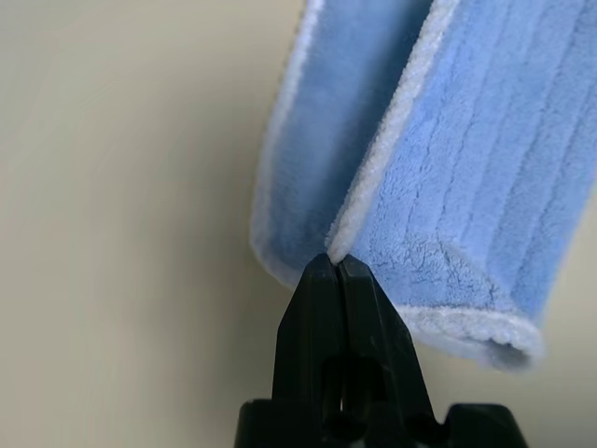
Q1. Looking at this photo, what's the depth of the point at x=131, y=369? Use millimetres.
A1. That's 189 millimetres.

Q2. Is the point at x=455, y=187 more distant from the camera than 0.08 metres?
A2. yes

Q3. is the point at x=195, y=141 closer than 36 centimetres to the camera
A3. yes

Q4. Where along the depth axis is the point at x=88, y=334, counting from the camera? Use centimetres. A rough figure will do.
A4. Close to 19 centimetres.

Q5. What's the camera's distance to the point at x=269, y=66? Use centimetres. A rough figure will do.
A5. 17 centimetres, roughly.

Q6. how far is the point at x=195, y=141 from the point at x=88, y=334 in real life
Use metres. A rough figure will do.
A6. Close to 0.12 metres.

